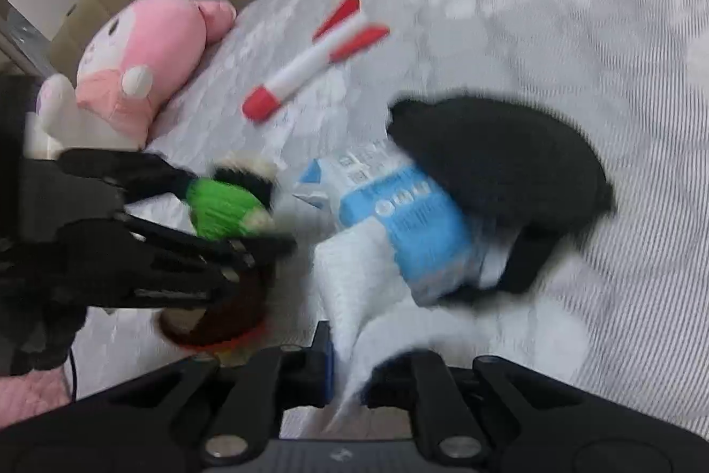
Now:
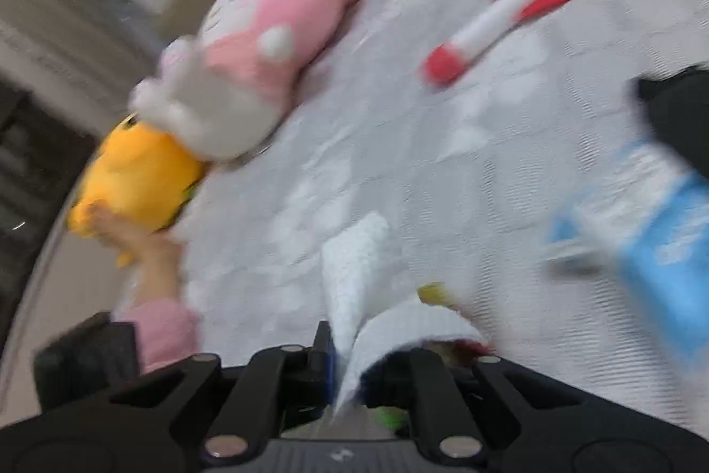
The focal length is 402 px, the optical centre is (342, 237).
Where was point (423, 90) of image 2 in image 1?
[247, 125]
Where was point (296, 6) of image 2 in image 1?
[160, 44]
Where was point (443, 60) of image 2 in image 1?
[259, 99]
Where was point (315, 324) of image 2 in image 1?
[144, 330]
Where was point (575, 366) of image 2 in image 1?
hidden
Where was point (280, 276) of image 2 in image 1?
hidden
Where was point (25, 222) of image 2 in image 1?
out of view
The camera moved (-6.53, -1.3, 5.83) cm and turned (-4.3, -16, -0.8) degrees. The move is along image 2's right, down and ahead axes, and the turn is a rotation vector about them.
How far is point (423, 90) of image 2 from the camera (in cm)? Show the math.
Match in image 1: (247, 125)
Lens distortion: too large to triangulate
Depth by eye ≈ 37.8 cm
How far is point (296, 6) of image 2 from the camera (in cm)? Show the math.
Match in image 1: (160, 44)
Lens distortion: too large to triangulate
Depth by eye ≈ 53.9 cm
